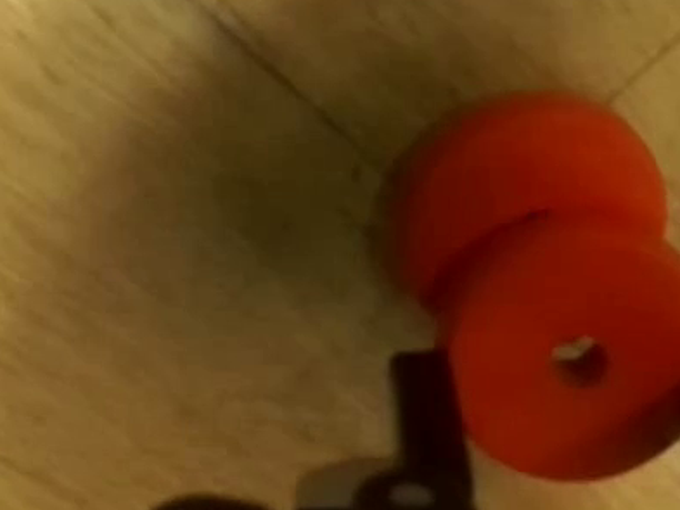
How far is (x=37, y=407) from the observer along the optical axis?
18.9 cm

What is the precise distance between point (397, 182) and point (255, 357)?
0.035 metres

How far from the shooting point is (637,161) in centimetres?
16.5

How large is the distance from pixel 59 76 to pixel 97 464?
6.2 cm

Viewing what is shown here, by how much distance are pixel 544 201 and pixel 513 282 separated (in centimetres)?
1.2

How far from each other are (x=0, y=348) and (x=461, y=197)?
0.234 feet

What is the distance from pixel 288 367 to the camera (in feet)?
0.619

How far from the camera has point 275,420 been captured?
19.2cm

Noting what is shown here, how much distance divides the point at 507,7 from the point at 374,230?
0.119 feet

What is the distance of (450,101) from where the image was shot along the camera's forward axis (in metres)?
0.171

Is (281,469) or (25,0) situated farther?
(281,469)

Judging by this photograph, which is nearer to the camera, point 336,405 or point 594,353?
point 594,353

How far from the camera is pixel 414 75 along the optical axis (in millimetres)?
169

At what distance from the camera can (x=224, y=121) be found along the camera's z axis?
0.560ft

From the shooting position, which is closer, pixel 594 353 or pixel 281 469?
pixel 594 353

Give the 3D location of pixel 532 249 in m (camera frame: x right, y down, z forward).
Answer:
(0.023, -0.001, 0.153)

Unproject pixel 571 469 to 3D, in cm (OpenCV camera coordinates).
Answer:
(3.0, 2.8, 16.4)

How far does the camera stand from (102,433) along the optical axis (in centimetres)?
19.1

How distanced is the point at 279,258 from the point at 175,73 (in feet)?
0.100

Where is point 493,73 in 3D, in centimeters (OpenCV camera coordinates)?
(2.1, -2.4, 17.0)

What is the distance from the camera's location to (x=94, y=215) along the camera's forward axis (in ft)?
0.575
